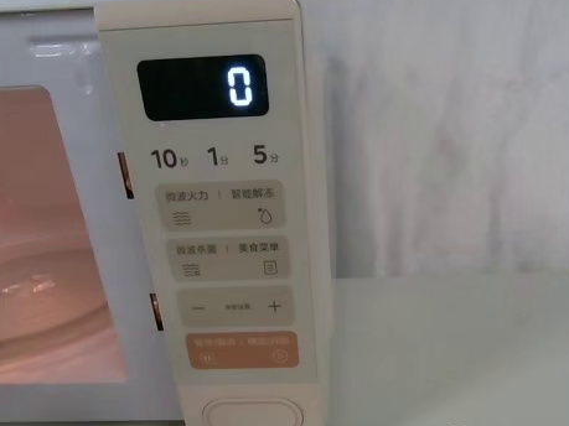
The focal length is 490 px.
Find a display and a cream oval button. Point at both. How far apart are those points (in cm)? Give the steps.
Display: pixel (216, 86), depth ≈ 19.9 cm
Cream oval button: pixel (262, 415), depth ≈ 27.8 cm
Offset across the image ≈ 15.6 cm
Depth offset = 27.8 − 19.9 = 7.9 cm
Straight-line distance = √(offset across the image² + depth offset²) = √(15.6² + 7.9²) = 17.5 cm
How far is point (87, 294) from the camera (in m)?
0.396
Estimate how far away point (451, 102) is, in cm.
52.0
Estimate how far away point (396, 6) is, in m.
0.481
